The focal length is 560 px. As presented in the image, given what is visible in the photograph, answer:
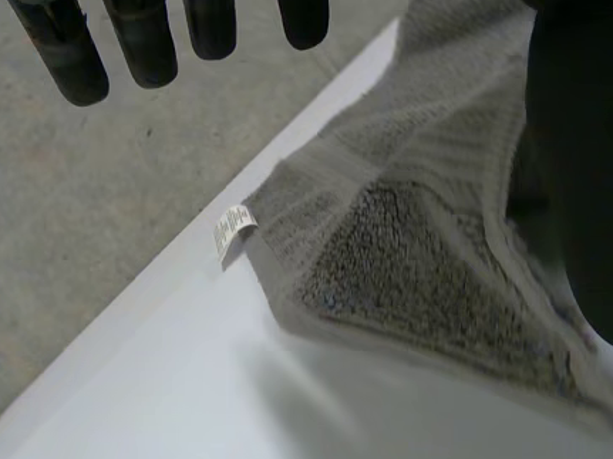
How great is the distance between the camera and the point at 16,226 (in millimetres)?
569

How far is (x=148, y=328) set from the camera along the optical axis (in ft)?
1.439

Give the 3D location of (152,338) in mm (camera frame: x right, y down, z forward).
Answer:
(-113, 81, 412)

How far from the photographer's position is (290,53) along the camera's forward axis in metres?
0.647

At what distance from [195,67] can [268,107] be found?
0.299ft

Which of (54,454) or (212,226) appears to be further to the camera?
(212,226)

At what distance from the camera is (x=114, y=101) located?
58.7cm

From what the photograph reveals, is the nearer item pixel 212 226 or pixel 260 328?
pixel 260 328

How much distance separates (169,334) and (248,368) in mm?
139

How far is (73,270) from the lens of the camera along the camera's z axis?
0.595 metres

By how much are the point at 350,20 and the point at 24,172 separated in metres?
0.400

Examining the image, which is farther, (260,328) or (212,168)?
(212,168)

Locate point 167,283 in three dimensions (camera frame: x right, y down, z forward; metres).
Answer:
(-0.125, 0.049, 0.504)

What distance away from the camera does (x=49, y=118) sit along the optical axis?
0.567 m

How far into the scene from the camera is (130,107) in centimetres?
59.3

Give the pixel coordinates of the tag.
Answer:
(233, 232)

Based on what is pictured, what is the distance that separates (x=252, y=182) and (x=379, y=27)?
0.853 ft

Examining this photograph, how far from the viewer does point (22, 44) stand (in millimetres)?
549
